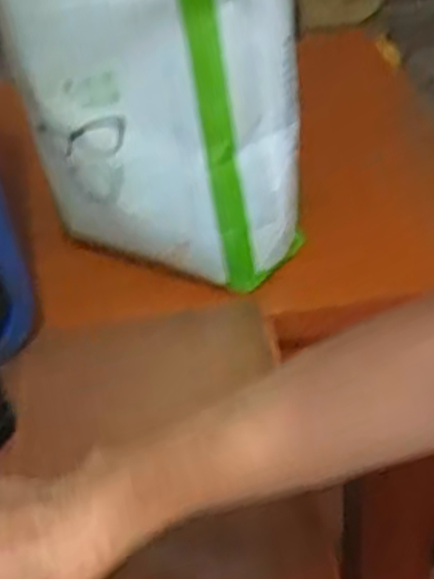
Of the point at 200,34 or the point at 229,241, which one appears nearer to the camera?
the point at 200,34

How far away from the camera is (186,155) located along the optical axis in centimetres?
66.3

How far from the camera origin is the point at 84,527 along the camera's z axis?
39.8 centimetres

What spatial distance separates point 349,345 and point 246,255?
251mm

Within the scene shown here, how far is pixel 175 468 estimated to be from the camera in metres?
0.409

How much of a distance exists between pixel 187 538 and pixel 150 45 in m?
0.357

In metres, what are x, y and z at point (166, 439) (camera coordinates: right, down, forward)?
(-0.025, 0.072, 0.415)

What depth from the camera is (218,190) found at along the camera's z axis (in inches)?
25.79

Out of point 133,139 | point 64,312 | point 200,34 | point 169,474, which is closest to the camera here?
point 169,474

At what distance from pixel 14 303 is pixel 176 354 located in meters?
0.125

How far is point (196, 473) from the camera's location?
1.357 feet

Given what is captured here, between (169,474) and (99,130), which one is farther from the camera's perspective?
(99,130)

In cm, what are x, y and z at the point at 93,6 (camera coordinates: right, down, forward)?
(-7.9, -17.9, 57.8)

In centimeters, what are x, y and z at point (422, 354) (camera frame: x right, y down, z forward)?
(10.0, 3.2, 42.7)

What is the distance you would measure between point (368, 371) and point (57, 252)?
0.412m

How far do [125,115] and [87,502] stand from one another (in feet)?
1.095

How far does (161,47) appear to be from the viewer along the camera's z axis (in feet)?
2.145

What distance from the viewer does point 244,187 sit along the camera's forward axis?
0.659 m

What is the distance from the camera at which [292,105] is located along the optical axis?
2.166 feet

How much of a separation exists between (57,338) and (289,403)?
0.904 ft

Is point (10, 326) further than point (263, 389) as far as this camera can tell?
Yes

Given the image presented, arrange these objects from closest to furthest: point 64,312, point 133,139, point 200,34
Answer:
1. point 200,34
2. point 133,139
3. point 64,312

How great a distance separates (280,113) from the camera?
0.662 meters
